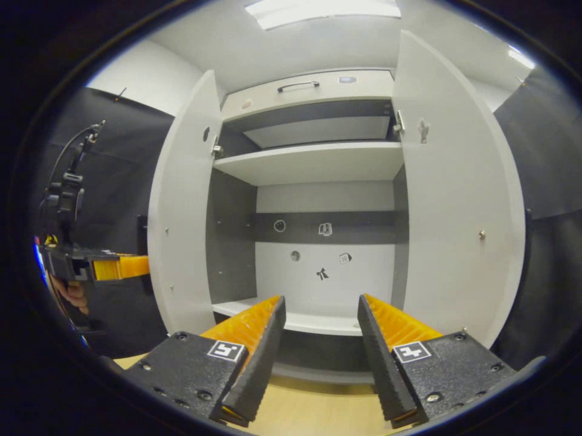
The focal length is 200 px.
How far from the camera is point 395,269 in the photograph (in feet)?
1.722

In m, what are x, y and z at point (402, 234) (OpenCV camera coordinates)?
(0.274, 0.045, 0.420)

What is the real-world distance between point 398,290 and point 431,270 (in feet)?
1.030

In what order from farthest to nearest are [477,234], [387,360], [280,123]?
1. [280,123]
2. [477,234]
3. [387,360]

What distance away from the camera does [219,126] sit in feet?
1.627

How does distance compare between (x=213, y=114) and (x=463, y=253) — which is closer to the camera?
(x=463, y=253)

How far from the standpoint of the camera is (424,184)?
0.735 feet

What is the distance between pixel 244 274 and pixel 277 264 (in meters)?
0.136

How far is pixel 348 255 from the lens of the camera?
0.635 meters

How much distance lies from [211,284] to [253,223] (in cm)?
32.5

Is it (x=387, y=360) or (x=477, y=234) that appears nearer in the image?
(x=387, y=360)

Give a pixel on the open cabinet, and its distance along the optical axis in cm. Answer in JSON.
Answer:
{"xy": [320, 163], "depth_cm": 48.8}

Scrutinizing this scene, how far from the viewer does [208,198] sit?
505mm

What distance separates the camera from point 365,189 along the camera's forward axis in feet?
2.059

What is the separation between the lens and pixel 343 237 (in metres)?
0.647

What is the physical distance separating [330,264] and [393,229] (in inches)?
10.28

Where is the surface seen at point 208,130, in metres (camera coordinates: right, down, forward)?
(-0.236, -0.270, 0.453)

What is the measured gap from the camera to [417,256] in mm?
254
